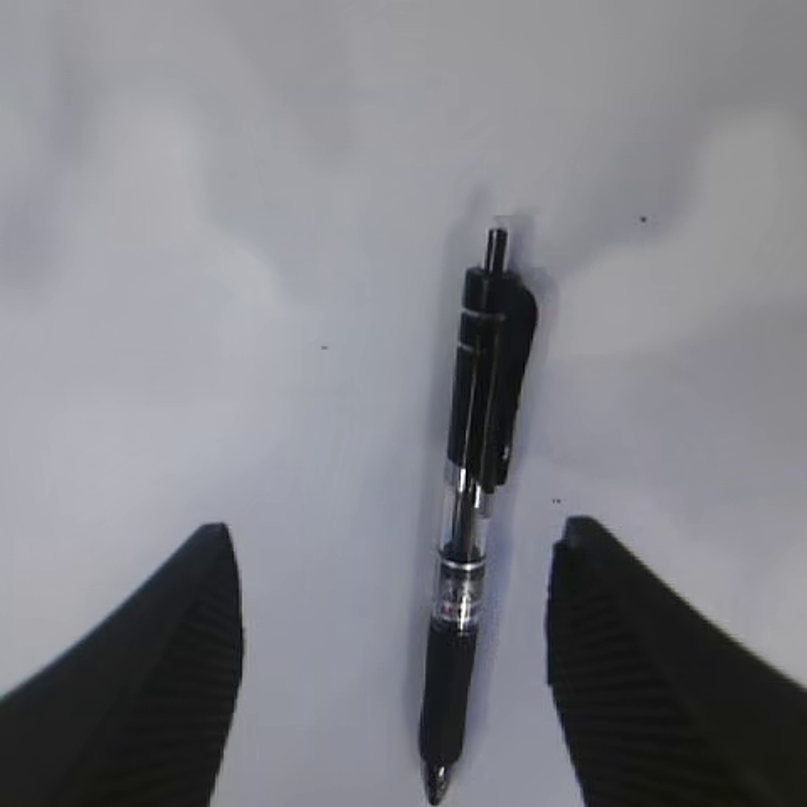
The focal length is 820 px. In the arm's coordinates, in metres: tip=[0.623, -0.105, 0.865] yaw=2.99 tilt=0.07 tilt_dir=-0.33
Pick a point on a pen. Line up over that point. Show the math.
Pen: pixel (473, 506)
Going straight down, the gripper lands at: (402, 358)
Gap right in the picture ≈ 0.017 m
Gap up in the picture ≈ -0.031 m
Picture right, in the arm's axes = (cos(yaw), sin(yaw)) = (cos(2.99), sin(2.99)) = (-0.989, 0.151)
Picture up, in the arm's axes = (-sin(yaw), cos(yaw)) = (-0.151, -0.989)
Move = gap right × picture right + gap up × picture up = 0.017 × (-0.989, 0.151) + (-0.031) × (-0.151, -0.989) = (-0.012, 0.033) m
New position = tip + move = (0.623, -0.105) + (-0.012, 0.033) = (0.611, -0.072) m
Length of the move = √((-0.012)² + 0.033²) = 0.035 m
Lined up to begin with (within 0.02 m)? 0.035 ≥ 0.02, so no
